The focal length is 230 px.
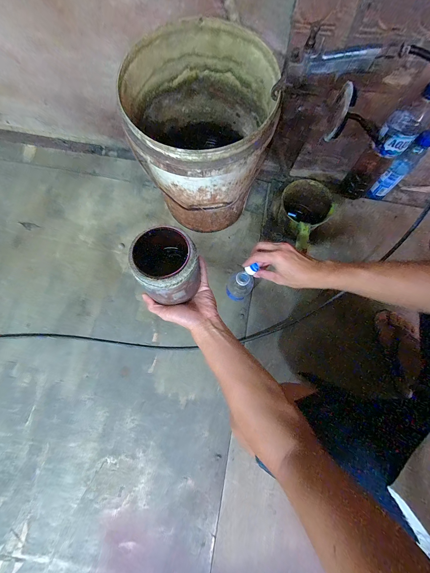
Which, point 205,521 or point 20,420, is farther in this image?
point 20,420

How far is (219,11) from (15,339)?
0.932 metres

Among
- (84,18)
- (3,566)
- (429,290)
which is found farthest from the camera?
(3,566)

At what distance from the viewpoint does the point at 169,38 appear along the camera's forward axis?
470 mm

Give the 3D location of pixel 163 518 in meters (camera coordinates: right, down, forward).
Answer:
(-0.128, 0.581, 0.582)

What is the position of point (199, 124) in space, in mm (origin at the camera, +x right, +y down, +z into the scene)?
(-44, -461, 664)

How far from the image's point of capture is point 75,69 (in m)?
0.600

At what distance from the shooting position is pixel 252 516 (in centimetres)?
59.0

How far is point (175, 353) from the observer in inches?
26.76

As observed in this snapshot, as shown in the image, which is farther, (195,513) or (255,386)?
(195,513)

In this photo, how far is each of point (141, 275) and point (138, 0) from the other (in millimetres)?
568

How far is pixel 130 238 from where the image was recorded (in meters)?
0.756

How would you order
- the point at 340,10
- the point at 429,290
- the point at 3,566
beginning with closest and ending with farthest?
the point at 429,290 → the point at 340,10 → the point at 3,566

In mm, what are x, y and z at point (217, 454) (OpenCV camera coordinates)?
(7, 445, 616)

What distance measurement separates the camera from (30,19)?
0.511m

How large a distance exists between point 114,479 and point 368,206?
1120 mm

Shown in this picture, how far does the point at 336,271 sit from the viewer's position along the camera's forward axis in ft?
1.307

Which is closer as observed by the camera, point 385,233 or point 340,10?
point 340,10

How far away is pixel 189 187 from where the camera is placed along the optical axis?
1.673 feet

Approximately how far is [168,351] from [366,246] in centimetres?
72.0

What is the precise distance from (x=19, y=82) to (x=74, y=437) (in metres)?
1.008

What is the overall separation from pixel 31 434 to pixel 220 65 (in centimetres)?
104.1

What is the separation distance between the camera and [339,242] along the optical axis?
0.767m
